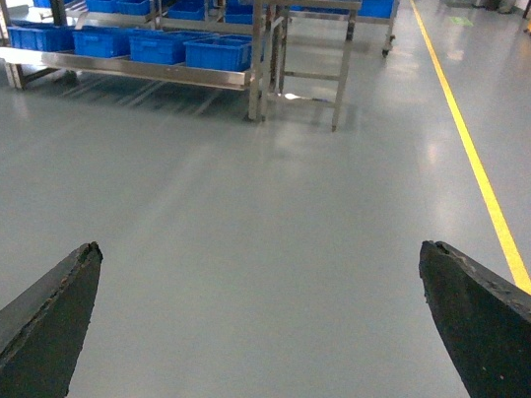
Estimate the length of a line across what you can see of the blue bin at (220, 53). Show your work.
Actual size: about 40.3 cm
Edges: (186, 53), (251, 53)
Size in pixels = 251 - 186 = 65 px
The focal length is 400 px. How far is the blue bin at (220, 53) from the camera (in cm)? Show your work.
Distance = focal length * actual size / size in pixels = 400 * 40.3 / 65 = 248.0 cm
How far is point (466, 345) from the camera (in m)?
0.084
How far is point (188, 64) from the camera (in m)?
2.419
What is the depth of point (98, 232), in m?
1.635
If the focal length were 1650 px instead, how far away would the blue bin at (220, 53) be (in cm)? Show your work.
Distance = focal length * actual size / size in pixels = 1650 * 40.3 / 65 = 1023.0 cm
